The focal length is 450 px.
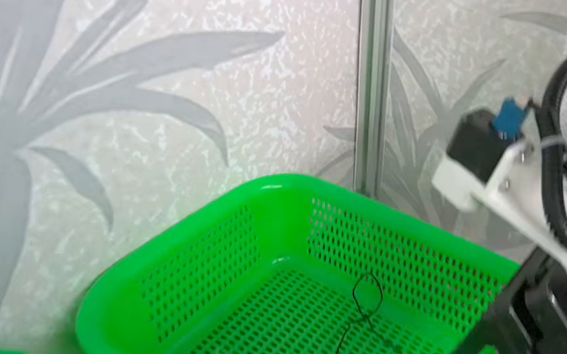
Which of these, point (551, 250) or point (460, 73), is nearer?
point (551, 250)

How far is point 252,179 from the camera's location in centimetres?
55.2

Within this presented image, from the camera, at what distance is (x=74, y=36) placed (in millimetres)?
365

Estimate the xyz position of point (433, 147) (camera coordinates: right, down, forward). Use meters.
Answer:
(0.217, -0.040, 0.619)

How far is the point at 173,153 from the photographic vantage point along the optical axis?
0.463m

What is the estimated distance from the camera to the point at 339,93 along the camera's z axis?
618 mm

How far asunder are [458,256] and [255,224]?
228 mm

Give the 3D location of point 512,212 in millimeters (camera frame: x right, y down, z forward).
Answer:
(116, 17, 212)

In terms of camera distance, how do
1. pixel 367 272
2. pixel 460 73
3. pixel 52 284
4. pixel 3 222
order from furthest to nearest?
pixel 460 73 → pixel 367 272 → pixel 52 284 → pixel 3 222

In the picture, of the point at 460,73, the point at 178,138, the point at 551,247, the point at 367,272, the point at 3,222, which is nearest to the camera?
the point at 551,247

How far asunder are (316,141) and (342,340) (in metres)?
0.250

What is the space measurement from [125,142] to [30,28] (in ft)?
0.358

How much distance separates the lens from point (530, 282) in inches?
7.95

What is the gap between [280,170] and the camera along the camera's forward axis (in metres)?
0.581

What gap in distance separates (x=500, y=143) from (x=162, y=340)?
0.368 m

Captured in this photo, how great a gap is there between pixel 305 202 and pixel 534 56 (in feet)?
1.025

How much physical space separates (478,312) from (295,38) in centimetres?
34.1

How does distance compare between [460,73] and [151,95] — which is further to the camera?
[460,73]

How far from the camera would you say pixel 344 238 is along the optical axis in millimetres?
513

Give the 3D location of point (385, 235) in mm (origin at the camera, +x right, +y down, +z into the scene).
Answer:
(112, 58, 475)

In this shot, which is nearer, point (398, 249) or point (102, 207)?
point (102, 207)

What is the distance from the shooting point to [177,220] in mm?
494

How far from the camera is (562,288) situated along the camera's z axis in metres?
0.187
